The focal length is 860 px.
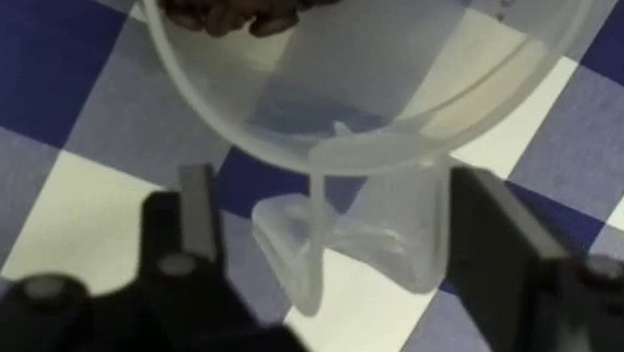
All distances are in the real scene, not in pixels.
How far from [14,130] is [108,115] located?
26 mm

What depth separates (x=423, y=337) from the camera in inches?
11.65

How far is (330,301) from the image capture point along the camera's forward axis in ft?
0.911

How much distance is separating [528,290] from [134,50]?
12.8cm

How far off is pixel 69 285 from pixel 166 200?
0.038 meters

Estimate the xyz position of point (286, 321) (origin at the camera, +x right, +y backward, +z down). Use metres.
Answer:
(-0.009, -0.275, 0.045)

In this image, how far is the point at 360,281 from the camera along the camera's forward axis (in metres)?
0.279

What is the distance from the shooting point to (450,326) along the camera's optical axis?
0.978 ft

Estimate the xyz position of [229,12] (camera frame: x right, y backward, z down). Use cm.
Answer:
(-2.0, -20.6, -4.0)

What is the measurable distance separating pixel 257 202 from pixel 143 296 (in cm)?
13.0

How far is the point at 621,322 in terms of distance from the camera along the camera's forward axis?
0.116m

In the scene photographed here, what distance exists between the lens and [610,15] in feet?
0.899

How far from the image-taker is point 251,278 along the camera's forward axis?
0.871 feet

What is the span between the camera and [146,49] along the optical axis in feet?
0.743

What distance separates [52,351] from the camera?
4.09 inches

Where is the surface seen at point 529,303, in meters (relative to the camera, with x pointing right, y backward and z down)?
(0.032, -0.139, 0.019)
